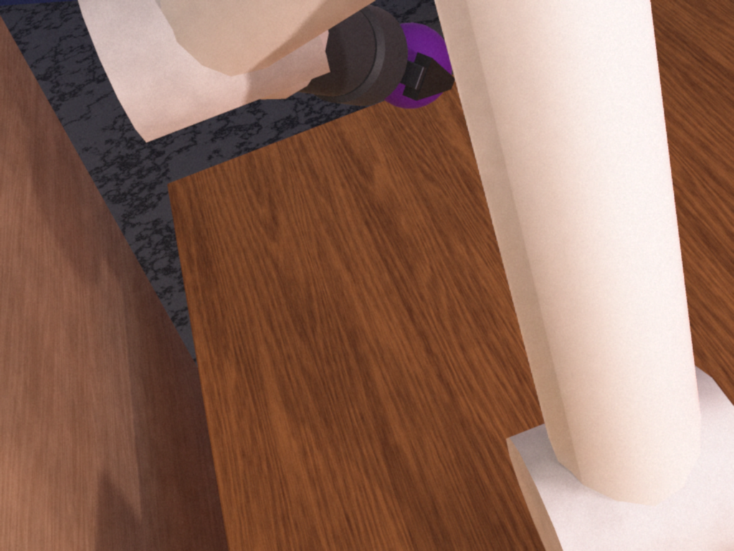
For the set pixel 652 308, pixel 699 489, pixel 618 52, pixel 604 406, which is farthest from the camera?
pixel 699 489

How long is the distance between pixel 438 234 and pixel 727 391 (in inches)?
13.80

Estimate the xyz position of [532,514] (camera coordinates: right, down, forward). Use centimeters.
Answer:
(9.7, 14.1, 59.1)

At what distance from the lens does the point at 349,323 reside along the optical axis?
977 millimetres

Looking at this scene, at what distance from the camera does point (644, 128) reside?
1.257 feet

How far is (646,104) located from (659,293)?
9.0 centimetres

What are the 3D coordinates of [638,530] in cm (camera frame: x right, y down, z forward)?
(13.6, 12.8, 50.3)

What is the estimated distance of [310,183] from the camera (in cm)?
117.5

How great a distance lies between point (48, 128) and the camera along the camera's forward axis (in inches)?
44.16

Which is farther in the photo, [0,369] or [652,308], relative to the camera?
[0,369]

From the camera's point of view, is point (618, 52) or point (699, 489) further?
point (699, 489)

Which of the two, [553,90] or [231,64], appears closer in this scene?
[553,90]

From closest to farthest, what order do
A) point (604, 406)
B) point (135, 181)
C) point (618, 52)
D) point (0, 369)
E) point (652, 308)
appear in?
point (618, 52), point (652, 308), point (604, 406), point (0, 369), point (135, 181)

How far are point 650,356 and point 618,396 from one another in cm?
2.5

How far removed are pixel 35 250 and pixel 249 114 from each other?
1826 mm

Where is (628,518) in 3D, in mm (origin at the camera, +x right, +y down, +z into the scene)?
(131, 122, 503)

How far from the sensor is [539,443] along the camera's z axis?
531 mm

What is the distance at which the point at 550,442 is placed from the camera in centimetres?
52.9

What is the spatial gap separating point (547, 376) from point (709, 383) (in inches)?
4.44

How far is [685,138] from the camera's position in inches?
41.16

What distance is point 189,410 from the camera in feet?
4.25

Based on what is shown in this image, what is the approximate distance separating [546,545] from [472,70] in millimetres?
316

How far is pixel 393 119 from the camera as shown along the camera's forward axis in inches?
48.34
